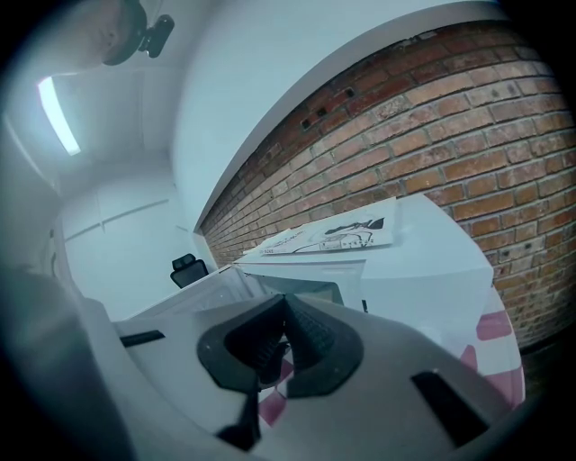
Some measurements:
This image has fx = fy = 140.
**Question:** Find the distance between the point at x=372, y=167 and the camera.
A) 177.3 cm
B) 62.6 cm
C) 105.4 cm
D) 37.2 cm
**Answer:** D

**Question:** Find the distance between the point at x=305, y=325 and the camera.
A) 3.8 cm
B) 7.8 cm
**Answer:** B

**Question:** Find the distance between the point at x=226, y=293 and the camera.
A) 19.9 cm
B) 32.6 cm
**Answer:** B

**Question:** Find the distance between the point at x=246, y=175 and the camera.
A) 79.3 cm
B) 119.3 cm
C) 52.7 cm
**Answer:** A

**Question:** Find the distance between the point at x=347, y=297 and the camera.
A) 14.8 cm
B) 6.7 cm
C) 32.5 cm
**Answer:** A

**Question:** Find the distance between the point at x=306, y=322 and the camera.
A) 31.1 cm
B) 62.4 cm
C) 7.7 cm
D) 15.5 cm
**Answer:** C

